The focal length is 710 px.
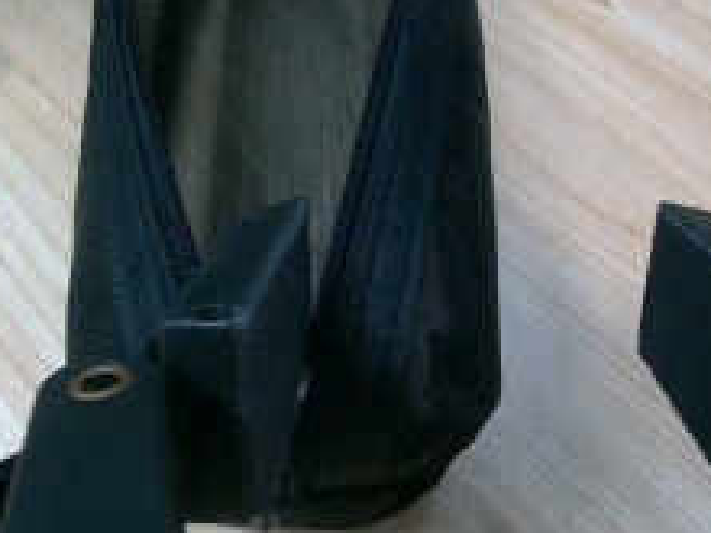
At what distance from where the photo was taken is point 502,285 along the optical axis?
176 mm

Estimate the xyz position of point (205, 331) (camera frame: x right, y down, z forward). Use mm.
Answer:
(-15, 6, 72)

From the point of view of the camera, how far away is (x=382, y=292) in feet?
0.308

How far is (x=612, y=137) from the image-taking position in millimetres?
199

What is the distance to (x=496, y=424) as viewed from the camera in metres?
0.159

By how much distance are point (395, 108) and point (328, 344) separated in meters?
0.039

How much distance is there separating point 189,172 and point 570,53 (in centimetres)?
12.4

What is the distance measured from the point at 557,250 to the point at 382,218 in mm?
98

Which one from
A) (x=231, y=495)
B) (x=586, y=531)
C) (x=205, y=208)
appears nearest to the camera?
(x=231, y=495)

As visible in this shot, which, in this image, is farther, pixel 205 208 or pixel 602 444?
pixel 205 208

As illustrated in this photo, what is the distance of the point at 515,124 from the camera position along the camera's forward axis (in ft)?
0.663

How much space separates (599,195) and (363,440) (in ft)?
0.403

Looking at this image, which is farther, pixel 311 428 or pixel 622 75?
pixel 622 75

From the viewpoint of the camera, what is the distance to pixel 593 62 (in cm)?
21.4

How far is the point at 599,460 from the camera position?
6.10 inches

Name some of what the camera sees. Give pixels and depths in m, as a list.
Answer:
- pouch (373,240): 0.095 m

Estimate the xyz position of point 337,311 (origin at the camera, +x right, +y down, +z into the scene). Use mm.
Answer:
(-2, 6, 94)

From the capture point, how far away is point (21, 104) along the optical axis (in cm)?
20.6
